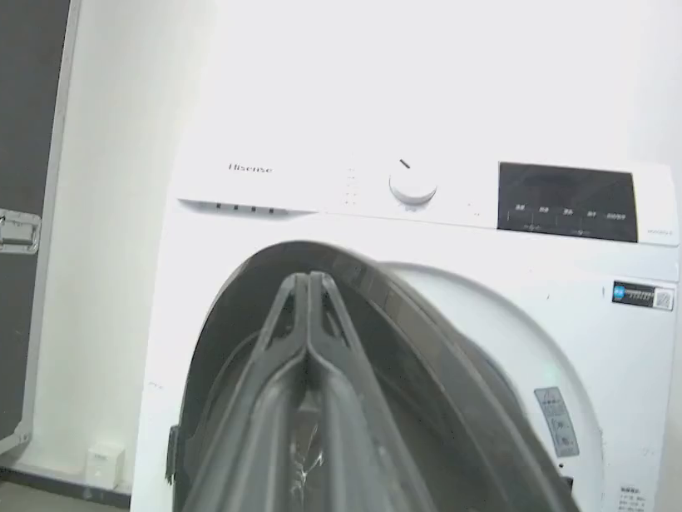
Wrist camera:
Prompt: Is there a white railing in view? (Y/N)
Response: N

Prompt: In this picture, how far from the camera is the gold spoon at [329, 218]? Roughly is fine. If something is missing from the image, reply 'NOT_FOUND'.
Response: NOT_FOUND

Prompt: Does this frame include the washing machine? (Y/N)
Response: Y

